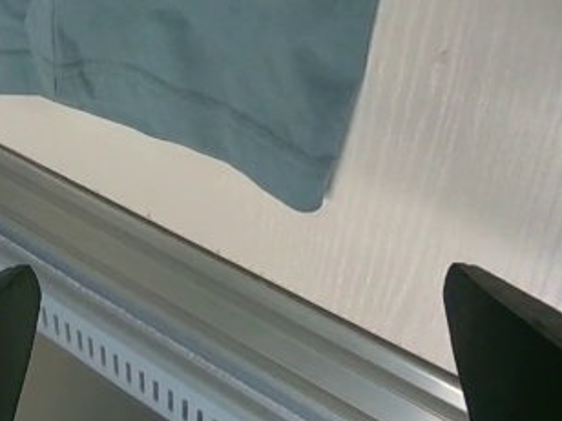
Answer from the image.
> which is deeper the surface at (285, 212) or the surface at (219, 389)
The surface at (219, 389) lies farther out.
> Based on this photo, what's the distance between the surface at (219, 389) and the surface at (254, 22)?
~19.8 centimetres
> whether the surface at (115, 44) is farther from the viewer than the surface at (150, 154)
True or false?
false
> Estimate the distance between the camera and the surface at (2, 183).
It's roughly 42.3 centimetres from the lens.
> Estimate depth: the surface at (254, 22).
It's about 26.4 centimetres away.
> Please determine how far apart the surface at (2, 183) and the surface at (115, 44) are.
Looks like 17.5 centimetres.
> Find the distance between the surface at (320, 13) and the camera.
Its depth is about 24.9 centimetres.
